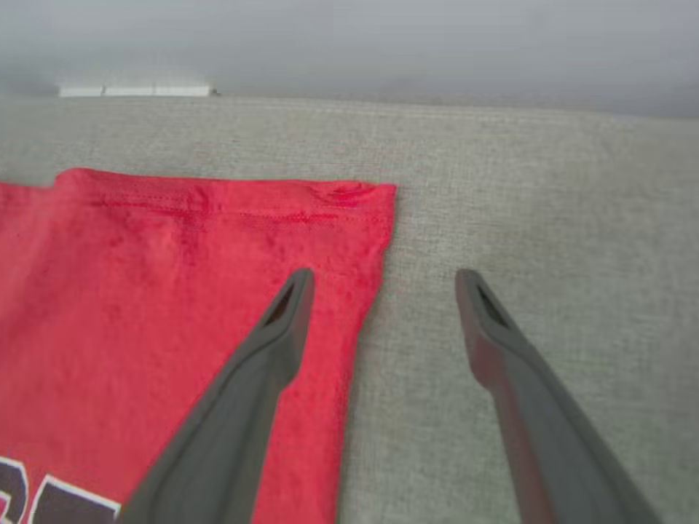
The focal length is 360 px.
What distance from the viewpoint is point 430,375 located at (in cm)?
15.1

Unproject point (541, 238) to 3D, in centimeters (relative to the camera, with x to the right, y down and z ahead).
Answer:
(8.8, -1.1, 15.6)

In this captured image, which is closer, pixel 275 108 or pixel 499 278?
pixel 499 278

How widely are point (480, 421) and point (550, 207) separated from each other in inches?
4.02

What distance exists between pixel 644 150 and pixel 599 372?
108mm

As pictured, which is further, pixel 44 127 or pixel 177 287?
pixel 44 127

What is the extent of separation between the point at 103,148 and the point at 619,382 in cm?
31.3

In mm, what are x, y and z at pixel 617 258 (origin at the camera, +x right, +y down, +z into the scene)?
(119, -1, 147)

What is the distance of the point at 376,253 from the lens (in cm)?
17.1

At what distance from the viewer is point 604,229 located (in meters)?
0.151

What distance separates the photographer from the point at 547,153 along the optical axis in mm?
167

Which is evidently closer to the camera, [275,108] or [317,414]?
[317,414]

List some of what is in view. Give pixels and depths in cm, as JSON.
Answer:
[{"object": "grey cushion", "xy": [605, 218], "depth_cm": 15.3}, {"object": "garment", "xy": [97, 291], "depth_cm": 20.2}]

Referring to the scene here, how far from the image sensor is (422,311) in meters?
0.159

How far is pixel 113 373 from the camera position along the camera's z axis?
18.7 centimetres

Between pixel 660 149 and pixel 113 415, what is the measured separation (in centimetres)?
29.7

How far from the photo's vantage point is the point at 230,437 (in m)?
0.064

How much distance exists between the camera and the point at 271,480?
154 millimetres
